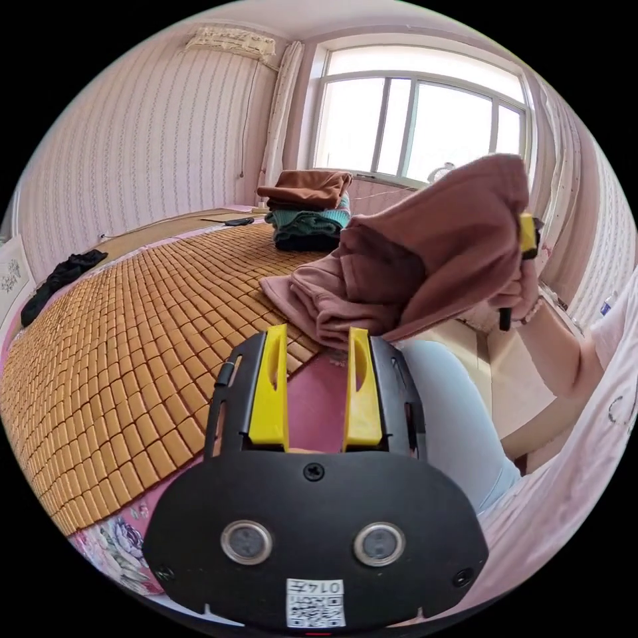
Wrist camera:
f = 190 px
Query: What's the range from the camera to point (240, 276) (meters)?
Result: I'd estimate 0.425 m.
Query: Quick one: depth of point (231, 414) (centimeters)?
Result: Maybe 6.6 cm.
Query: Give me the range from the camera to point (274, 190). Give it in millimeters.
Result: I'd say 529 mm.
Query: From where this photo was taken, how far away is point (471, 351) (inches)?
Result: Close to 50.8 in.
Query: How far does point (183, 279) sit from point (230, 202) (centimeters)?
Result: Around 201.8 cm, point to point.
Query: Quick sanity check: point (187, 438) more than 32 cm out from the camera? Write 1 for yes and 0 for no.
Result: 0
